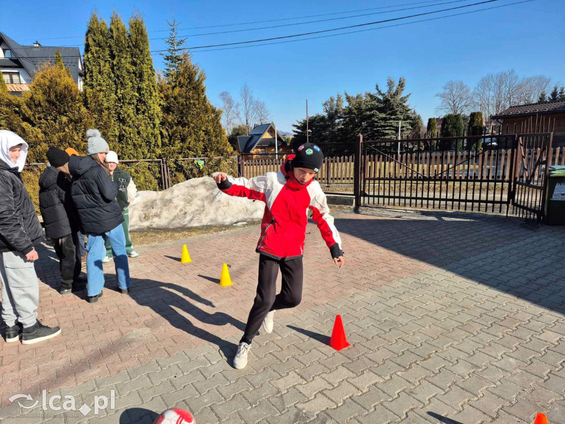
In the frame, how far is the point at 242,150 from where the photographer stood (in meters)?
45.9

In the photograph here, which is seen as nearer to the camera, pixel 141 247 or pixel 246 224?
pixel 141 247

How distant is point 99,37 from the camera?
36.6 ft

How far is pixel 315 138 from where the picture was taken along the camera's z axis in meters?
39.6

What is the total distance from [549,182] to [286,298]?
25.6 feet

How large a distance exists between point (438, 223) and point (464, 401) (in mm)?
6846

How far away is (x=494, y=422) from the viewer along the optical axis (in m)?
2.50

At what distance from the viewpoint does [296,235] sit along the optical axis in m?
3.12

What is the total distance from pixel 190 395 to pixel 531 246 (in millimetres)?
6711

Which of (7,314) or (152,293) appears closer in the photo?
(7,314)

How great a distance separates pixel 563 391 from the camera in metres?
2.79

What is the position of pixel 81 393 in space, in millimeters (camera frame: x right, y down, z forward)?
(-1630, 1474, 2891)

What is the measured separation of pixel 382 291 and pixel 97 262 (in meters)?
3.78

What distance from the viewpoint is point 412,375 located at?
3049mm

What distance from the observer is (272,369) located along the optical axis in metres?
3.16

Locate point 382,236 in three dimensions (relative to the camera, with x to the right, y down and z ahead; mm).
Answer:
(2216, 534, 7934)

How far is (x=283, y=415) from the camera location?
261 cm

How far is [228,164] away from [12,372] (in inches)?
444

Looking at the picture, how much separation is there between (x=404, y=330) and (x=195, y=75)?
12024mm

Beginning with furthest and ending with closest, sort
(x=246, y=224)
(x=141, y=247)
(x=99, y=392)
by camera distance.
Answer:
(x=246, y=224), (x=141, y=247), (x=99, y=392)

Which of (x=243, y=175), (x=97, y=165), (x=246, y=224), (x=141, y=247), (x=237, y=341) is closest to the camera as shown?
(x=237, y=341)

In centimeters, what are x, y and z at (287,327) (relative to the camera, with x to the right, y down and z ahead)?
(5, 127, 395)

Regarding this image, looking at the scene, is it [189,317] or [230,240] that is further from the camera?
[230,240]
